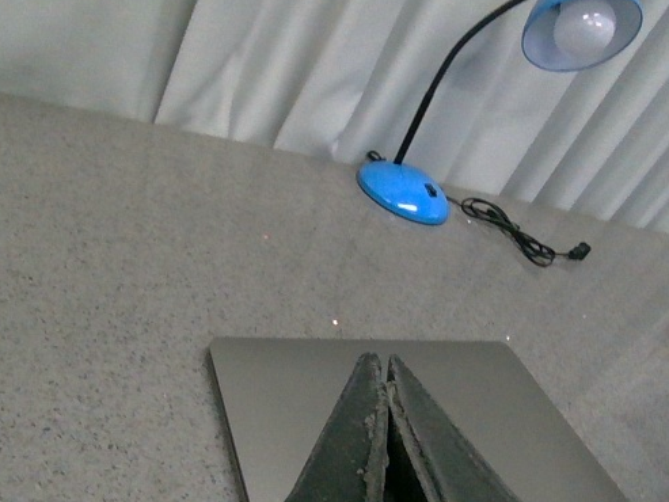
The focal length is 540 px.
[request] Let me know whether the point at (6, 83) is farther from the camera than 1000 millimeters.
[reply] No
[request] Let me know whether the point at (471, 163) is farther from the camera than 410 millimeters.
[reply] Yes
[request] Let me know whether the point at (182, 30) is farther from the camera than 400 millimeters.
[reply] Yes
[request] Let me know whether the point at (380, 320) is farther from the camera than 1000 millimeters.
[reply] No
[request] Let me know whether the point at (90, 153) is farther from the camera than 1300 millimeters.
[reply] No
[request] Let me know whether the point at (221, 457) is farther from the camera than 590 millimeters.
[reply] No
